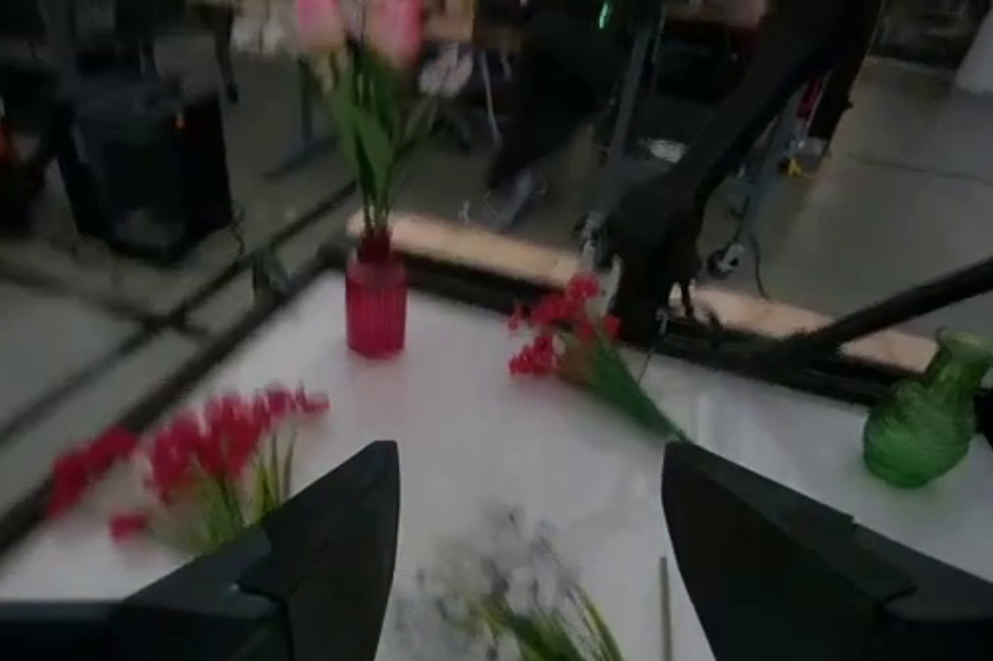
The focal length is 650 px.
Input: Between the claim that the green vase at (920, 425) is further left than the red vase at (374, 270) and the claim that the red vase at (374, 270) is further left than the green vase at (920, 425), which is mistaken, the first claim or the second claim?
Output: The first claim.
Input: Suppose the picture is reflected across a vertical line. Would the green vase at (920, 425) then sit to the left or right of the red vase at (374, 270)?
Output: Left.
